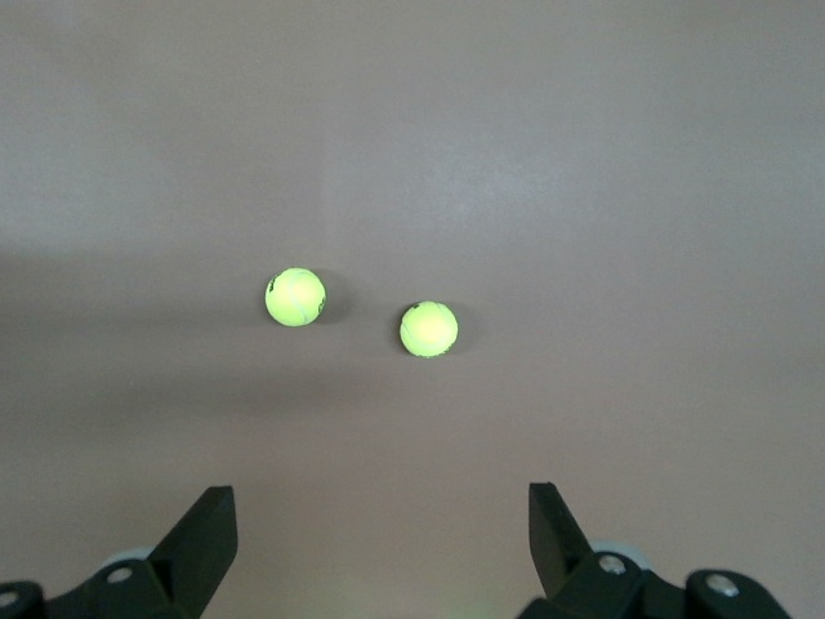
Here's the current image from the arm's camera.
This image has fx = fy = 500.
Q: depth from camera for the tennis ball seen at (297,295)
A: About 54.8 cm.
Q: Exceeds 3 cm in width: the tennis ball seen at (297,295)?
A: Yes.
